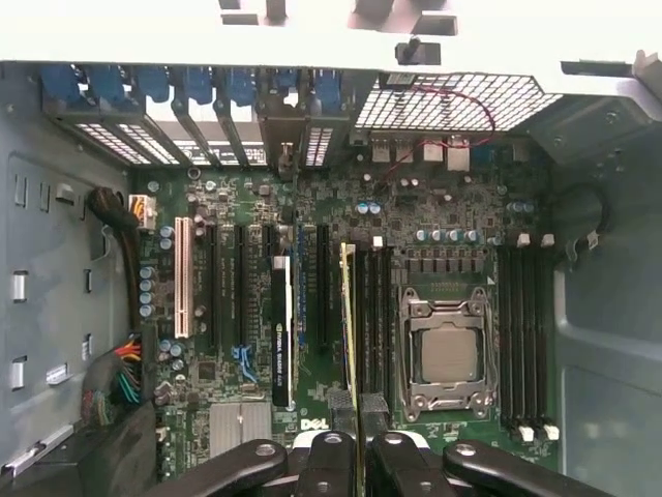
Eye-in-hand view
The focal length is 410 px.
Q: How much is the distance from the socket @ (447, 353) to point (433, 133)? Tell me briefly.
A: The distance separating the socket @ (447, 353) and point (433, 133) is roughly 16.4 cm.
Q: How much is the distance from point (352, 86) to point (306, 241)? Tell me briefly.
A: The distance separating point (352, 86) and point (306, 241) is roughly 13.5 cm.
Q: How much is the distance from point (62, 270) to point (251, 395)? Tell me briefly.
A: The distance separating point (62, 270) and point (251, 395) is roughly 15.6 cm.
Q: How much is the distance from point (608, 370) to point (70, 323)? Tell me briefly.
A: The distance separating point (608, 370) and point (70, 323) is roughly 33.9 cm.
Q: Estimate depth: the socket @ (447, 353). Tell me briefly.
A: In camera coordinates, the socket @ (447, 353) has a depth of 31.3 cm.
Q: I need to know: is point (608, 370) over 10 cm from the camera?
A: yes
